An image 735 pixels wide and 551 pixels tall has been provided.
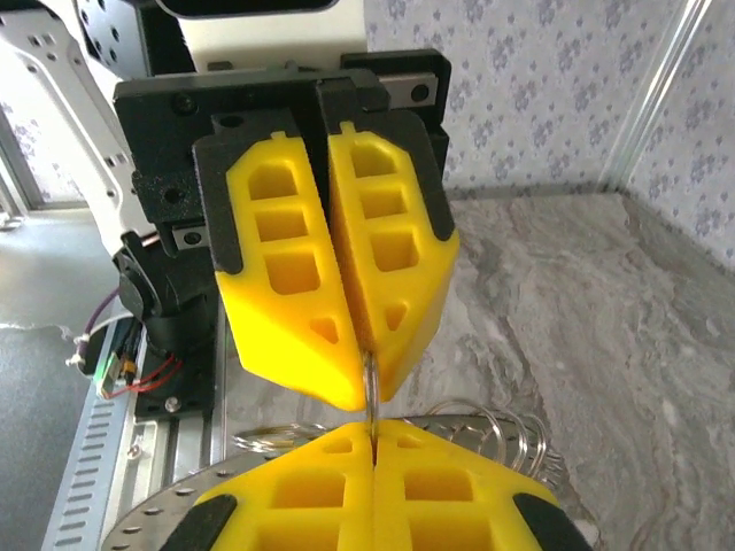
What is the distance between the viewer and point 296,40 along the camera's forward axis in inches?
5.30

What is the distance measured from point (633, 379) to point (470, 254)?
26.2 cm

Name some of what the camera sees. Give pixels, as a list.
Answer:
- ring (370, 373)

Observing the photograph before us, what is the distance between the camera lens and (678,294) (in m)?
0.616

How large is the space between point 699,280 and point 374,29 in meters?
0.590

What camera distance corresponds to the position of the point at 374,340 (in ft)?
0.299

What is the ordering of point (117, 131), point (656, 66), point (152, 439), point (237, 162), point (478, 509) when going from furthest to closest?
point (656, 66), point (152, 439), point (117, 131), point (237, 162), point (478, 509)

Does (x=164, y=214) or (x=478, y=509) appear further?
(x=164, y=214)

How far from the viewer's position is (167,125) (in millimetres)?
119

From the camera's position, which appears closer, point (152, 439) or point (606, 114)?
point (152, 439)

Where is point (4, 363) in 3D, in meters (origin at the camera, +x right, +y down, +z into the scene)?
(-0.371, 0.089, 0.452)

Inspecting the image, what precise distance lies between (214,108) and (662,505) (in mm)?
471

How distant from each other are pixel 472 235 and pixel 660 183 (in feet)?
1.270

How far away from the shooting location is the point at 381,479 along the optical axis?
68 millimetres

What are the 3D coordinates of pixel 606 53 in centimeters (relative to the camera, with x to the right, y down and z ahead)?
(38.4, -36.0, 71.6)

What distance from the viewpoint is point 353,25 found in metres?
0.137

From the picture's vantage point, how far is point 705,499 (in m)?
0.396

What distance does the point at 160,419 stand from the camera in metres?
0.416
